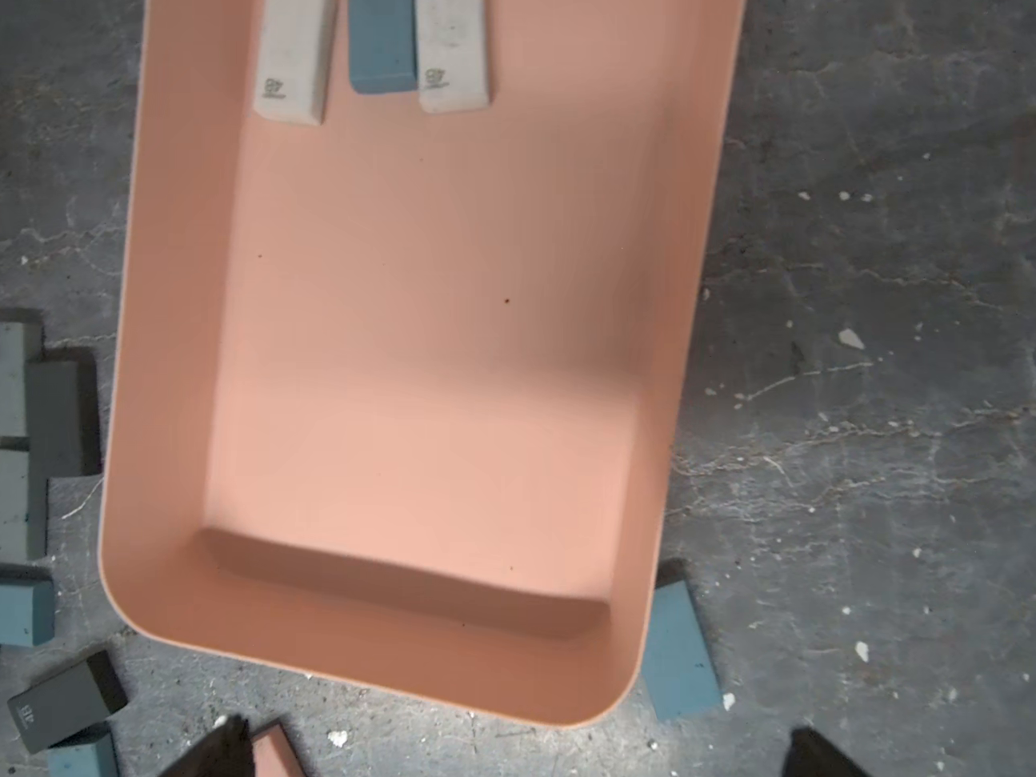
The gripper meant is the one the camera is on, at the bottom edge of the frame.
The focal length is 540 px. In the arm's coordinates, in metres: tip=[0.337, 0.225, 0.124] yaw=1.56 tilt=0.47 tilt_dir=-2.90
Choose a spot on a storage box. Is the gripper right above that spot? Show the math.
Storage box: at (433, 339)
Spot straight below the gripper: (565, 582)
Offset right in the picture ≈ -0.052 m
Offset up in the picture ≈ 0.086 m
Picture right, in the arm's axes = (cos(yaw), sin(yaw)) = (cos(1.56), sin(1.56)) = (0.011, 1.000)
Picture up, in the arm's axes = (-sin(yaw), cos(yaw)) = (-1.000, 0.011)
Move = offset right × picture right + offset up × picture up = -0.052 × (0.011, 1.000) + 0.086 × (-1.000, 0.011) = (-0.087, -0.051) m
Goal = tip + move = (0.337, 0.225) + (-0.087, -0.051) = (0.250, 0.174) m
Distance to move = √((-0.087)² + (-0.051)²) = 0.101 m
Lined up (within 0.02 m)? 0.101 ≥ 0.02, so no
